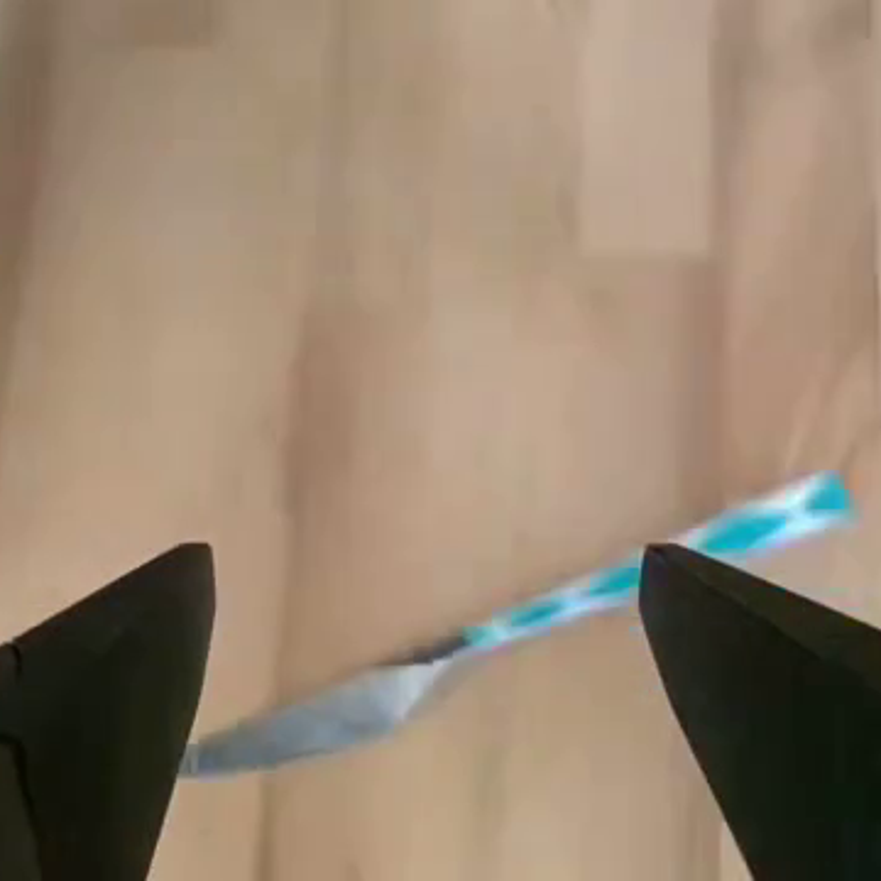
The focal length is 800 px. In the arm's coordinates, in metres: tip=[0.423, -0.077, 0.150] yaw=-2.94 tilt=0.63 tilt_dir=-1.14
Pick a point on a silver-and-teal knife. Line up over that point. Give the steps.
Silver-and-teal knife: pixel (556, 608)
Spot straight below the gripper: (471, 629)
Error right in the picture ~ 0.026 m
Error up in the picture ~ 0.006 m
Picture right, in the arm's axes = (cos(yaw), sin(yaw)) = (cos(-2.94), sin(-2.94)) = (-0.980, -0.200)
Picture up, in the arm's axes = (-sin(yaw), cos(yaw)) = (0.200, -0.980)
Move = error right * picture right + error up * picture up = 0.026 * (-0.980, -0.200) + 0.006 * (0.200, -0.980) = (-0.024, -0.011) m
Target = tip + move = (0.423, -0.077) + (-0.024, -0.011) = (0.399, -0.088) m
Distance to move = sqrt((-0.024)**2 + (-0.011)**2) = 0.026 m
Lined up before moving (within 0.02 m)? 0.026 >= 0.02, so no
